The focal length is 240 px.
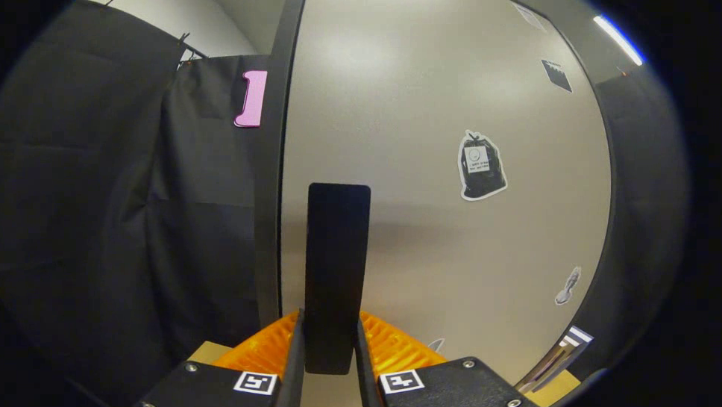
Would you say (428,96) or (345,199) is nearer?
(345,199)

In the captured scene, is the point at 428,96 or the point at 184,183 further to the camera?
the point at 184,183

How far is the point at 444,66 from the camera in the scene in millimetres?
146

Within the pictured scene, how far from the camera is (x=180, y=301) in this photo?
0.662m

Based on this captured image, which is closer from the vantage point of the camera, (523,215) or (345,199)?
(345,199)

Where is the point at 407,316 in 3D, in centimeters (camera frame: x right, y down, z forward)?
(3.5, 8.9, 15.2)

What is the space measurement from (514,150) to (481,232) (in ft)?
0.245

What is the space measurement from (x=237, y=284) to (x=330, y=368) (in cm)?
73.5

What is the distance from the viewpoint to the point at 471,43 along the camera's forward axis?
14.7 cm

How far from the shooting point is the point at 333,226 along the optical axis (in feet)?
0.353

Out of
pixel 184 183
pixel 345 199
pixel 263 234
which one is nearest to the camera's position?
pixel 345 199

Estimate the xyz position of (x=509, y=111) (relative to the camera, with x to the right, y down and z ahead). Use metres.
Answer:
(0.117, -0.081, 0.152)

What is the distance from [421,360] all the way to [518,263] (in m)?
0.129

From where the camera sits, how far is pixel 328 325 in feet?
0.368

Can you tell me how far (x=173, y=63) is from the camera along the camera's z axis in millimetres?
717

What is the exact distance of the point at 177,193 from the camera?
689 mm

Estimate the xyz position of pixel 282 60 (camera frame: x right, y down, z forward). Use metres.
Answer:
(-0.050, -0.114, 0.134)

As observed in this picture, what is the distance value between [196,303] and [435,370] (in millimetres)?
945

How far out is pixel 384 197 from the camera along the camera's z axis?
0.145 meters

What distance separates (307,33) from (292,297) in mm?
215

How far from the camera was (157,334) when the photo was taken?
57.6 cm

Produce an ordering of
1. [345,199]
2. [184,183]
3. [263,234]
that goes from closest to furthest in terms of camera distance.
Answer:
[345,199], [263,234], [184,183]

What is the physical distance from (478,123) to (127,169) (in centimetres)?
102.6
